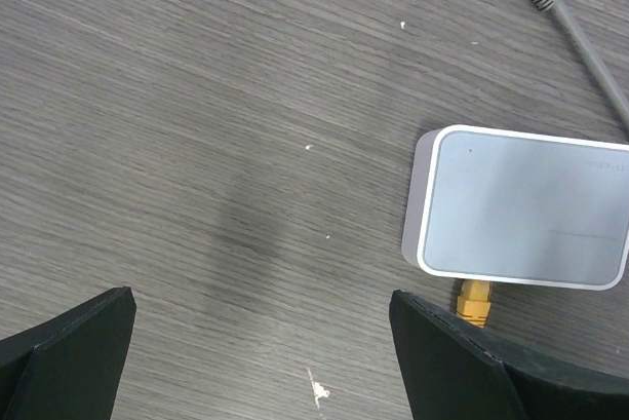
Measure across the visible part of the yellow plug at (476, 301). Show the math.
True size ≈ 1.5 cm
Edge pixels: (458, 297), (489, 305)
Apparent size = √((489 − 458)² + (305 − 297)²) = 32 px
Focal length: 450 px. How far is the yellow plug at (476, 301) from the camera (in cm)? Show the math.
Depth = focal length × true size ÷ apparent size = 450 × 1.5 ÷ 32 = 21.1 cm
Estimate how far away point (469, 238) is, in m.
0.20
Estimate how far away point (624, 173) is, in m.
0.20
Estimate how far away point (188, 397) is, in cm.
23.3
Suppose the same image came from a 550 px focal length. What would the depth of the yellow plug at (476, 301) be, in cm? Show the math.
Depth = focal length × true size ÷ apparent size = 550 × 1.5 ÷ 32 = 25.8 cm
